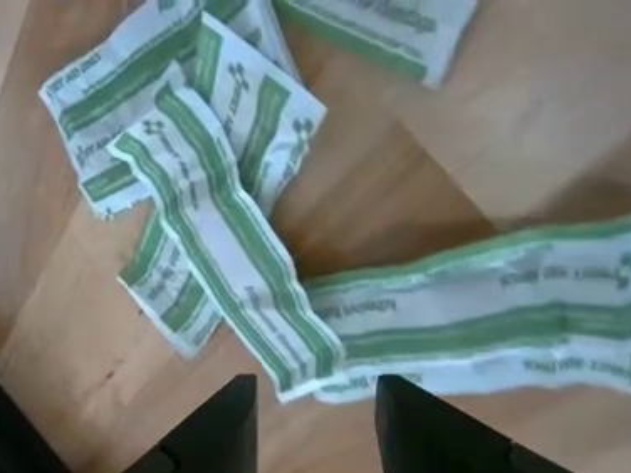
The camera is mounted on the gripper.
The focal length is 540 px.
one word, left or right: which side of the green-and-white strip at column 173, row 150 is the white antiseptic packet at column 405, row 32 on in the picture? -> right
Toward the white antiseptic packet, does the green-and-white strip need to move up or down in the image? -> up
